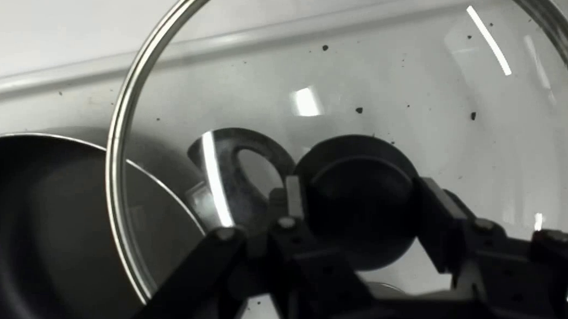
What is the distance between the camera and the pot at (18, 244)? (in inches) 14.5
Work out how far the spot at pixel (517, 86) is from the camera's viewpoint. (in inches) 13.6
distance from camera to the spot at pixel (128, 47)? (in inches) 13.5
